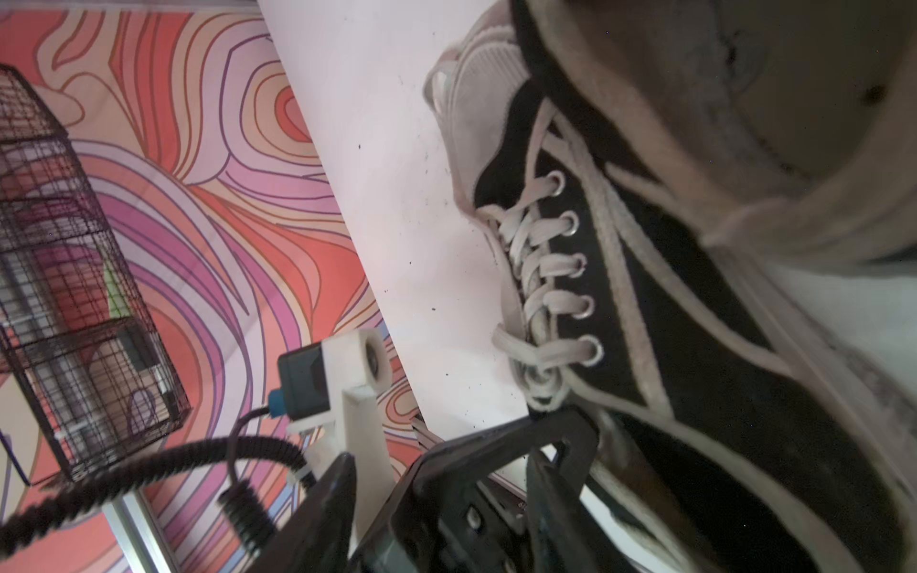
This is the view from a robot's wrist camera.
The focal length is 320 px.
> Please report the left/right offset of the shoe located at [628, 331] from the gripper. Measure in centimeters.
right by 5.5 centimeters
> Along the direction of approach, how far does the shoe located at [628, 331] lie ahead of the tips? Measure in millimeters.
~19 millimeters
